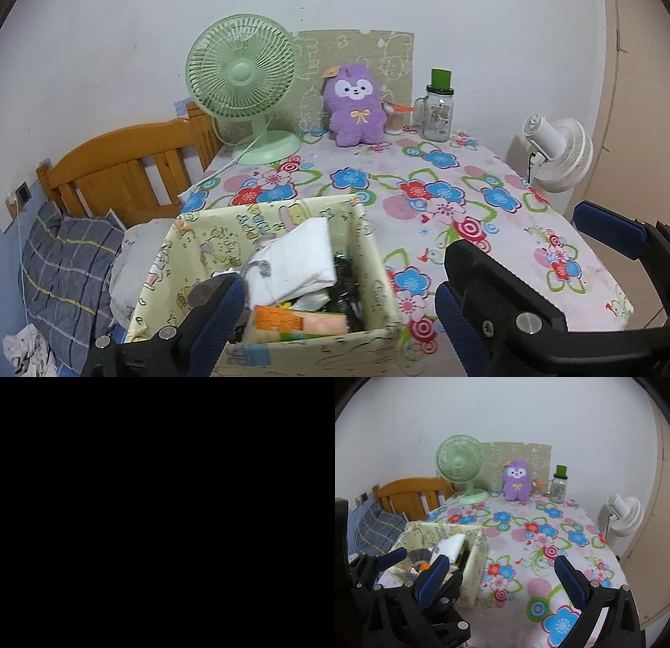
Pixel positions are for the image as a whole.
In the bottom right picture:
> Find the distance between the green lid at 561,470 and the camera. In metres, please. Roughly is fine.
0.52m
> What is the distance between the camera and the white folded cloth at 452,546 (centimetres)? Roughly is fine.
23cm
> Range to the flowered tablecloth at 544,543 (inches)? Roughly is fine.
14in
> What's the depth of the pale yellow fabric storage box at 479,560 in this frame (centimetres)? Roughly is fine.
24cm
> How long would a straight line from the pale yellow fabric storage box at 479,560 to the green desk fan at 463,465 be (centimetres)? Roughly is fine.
38cm
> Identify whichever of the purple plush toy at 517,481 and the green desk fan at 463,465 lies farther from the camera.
the purple plush toy
